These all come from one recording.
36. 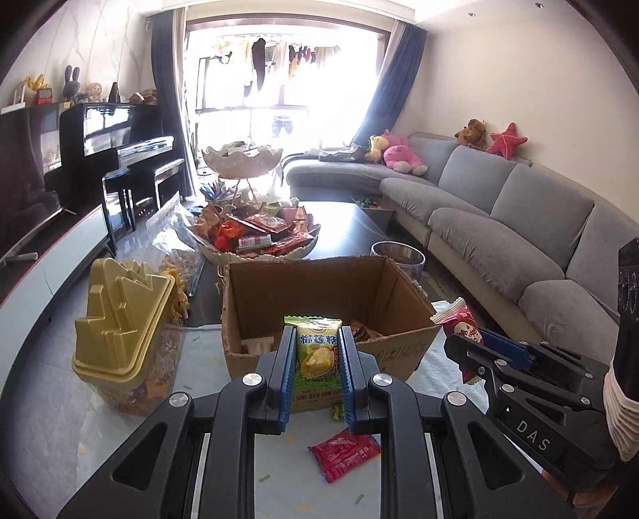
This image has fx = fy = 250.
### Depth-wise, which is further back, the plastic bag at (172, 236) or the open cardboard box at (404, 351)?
plastic bag

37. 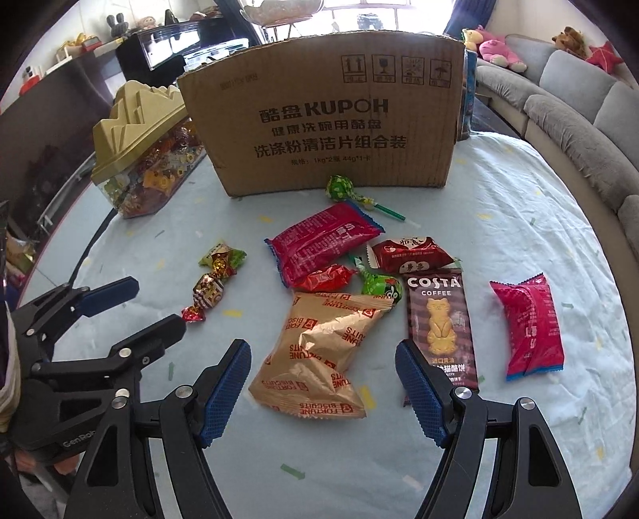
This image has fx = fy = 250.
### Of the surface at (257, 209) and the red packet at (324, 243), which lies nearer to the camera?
red packet at (324, 243)

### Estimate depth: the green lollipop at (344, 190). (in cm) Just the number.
20.7

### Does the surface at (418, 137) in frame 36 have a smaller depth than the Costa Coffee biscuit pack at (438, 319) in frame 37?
nope

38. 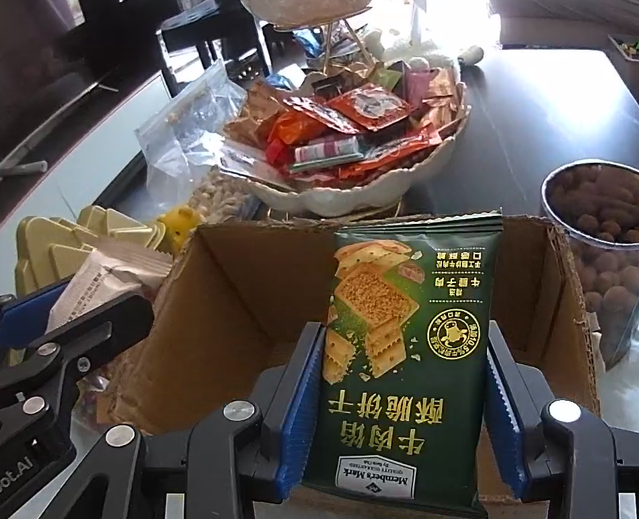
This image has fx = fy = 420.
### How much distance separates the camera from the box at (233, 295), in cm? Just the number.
32.0

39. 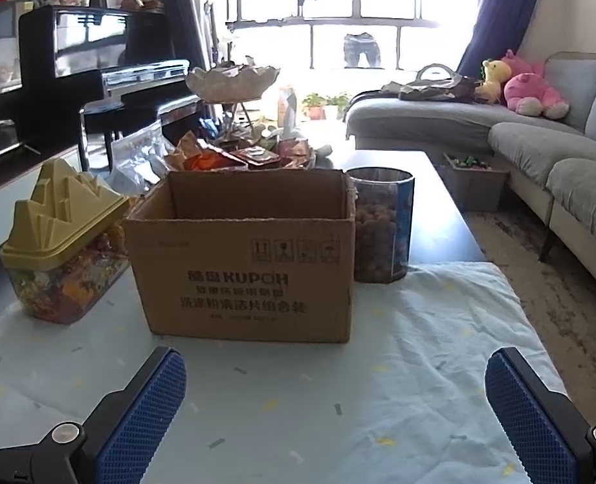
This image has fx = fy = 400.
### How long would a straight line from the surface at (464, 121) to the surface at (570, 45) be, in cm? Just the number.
140.1

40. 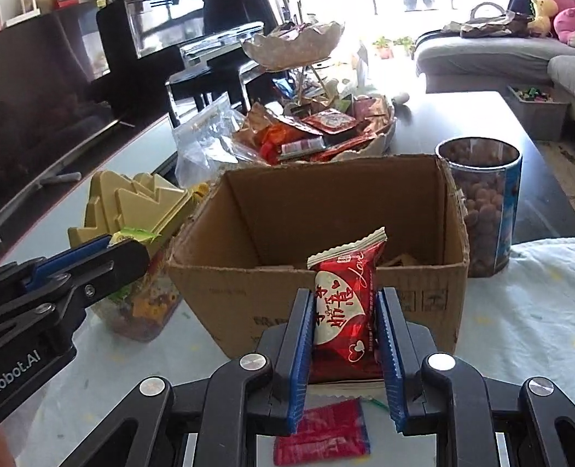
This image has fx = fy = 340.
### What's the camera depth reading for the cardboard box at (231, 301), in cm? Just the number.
26.5

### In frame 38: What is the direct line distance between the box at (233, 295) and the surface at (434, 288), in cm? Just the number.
23.5

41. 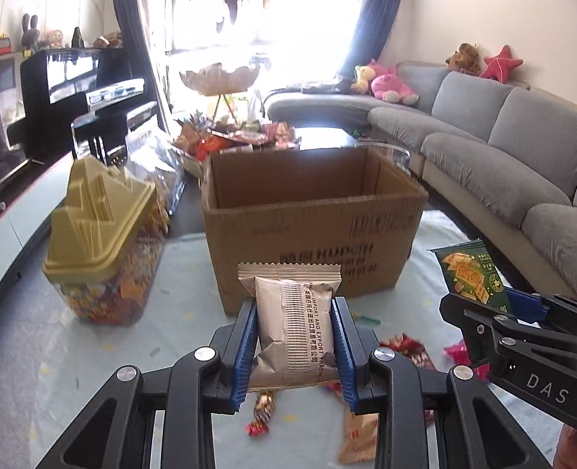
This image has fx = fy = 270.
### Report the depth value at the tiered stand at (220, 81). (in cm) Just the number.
48.0

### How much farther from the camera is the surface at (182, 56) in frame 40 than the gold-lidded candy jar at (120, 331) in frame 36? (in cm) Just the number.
122.8

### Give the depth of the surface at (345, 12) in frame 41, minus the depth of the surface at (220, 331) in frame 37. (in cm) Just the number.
238.1

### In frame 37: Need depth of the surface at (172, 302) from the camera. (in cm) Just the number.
18.6

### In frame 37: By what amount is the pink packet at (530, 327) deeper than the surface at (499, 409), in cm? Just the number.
4.3

